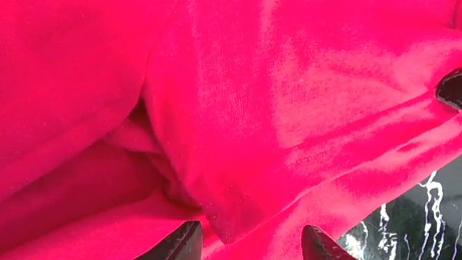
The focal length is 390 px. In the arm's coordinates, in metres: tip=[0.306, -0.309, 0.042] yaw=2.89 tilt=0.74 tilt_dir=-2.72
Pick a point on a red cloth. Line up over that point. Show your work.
Red cloth: pixel (282, 63)
Spot straight below the gripper: (244, 230)
Error right in the picture ≈ 0.027 m
Error up in the picture ≈ 0.060 m
Picture right, in the arm's axes = (cos(yaw), sin(yaw)) = (cos(2.89), sin(2.89)) = (-0.969, 0.249)
Picture up, in the arm's axes = (-sin(yaw), cos(yaw)) = (-0.249, -0.969)
Move = error right × picture right + error up × picture up = 0.027 × (-0.969, 0.249) + 0.060 × (-0.249, -0.969) = (-0.041, -0.051) m
Goal = tip + move = (0.306, -0.309) + (-0.041, -0.051) = (0.265, -0.360) m
Length of the move = √((-0.041)² + (-0.051)²) = 0.065 m
Already lined up (within 0.02 m)? 0.065 ≥ 0.02, so no
